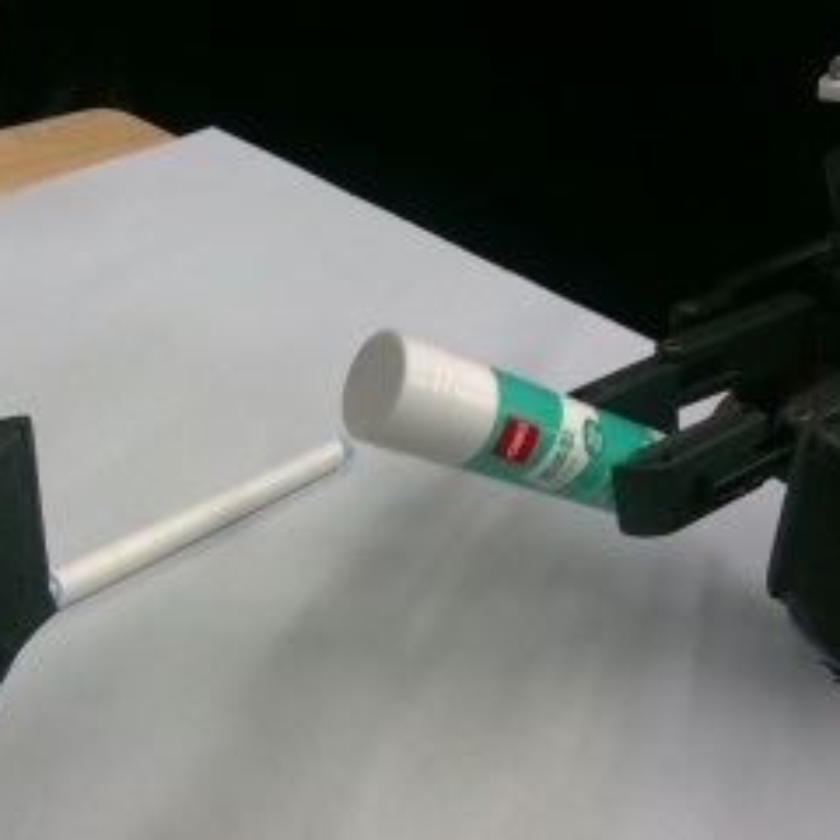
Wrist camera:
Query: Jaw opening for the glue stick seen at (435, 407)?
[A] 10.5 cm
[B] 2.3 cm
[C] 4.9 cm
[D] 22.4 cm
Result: [B] 2.3 cm
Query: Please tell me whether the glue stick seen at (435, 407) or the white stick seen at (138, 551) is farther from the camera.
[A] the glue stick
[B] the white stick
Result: [B] the white stick
